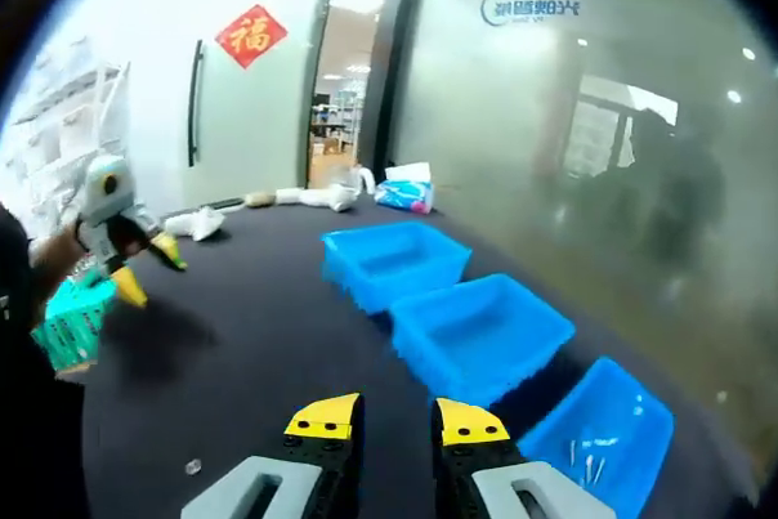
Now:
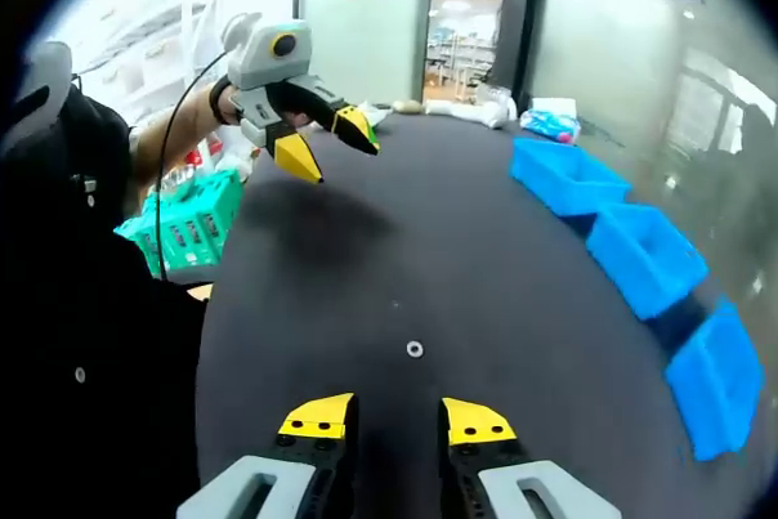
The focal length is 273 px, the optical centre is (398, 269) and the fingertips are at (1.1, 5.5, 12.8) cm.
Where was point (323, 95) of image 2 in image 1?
[144, 224]
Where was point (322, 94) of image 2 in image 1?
[143, 223]
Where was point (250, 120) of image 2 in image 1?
[96, 257]
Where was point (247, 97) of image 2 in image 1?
[94, 234]
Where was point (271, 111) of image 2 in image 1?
[109, 246]
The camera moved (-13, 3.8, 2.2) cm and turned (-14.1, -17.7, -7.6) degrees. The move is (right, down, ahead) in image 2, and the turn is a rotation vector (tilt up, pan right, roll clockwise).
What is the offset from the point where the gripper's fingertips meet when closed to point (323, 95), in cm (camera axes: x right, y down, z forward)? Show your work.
In image 1: (144, 224)
Lens distortion: too large to triangulate
Depth ~ 21.7 cm
Right of the camera ~ -7.2 cm
Down from the camera ~ -16.7 cm
From the fingertips = (right, down, depth) - fingertips = (-7.2, -16.7, 21.7) - (1.1, 5.5, 12.8) = (-8.3, -22.2, 8.9) cm
Between the fingers? no
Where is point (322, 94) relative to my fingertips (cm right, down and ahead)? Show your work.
In image 1: (143, 223)
Lens distortion: too large to triangulate
Depth ~ 21.8 cm
Right of the camera ~ -7.4 cm
Down from the camera ~ -17.0 cm
From the fingertips = (right, down, depth) - fingertips = (-7.4, -17.0, 21.8) - (1.1, 5.5, 12.8) = (-8.5, -22.5, 9.0) cm
Between the fingers? no
